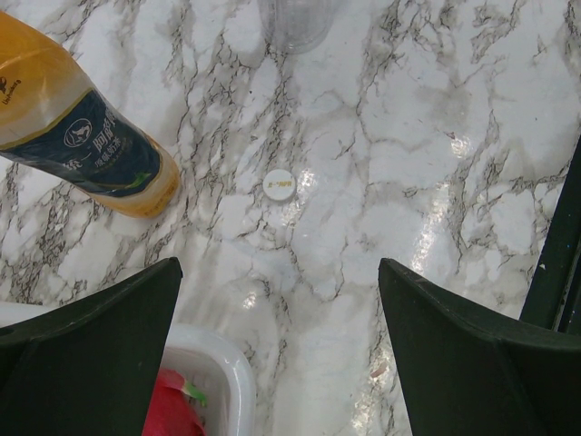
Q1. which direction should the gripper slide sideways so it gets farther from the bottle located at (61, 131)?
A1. right

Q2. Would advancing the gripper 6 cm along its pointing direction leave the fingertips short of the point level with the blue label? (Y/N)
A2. Y

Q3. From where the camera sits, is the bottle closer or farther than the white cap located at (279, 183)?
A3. closer

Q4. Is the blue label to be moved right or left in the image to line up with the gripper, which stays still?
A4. right

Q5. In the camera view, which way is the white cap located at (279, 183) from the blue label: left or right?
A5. right

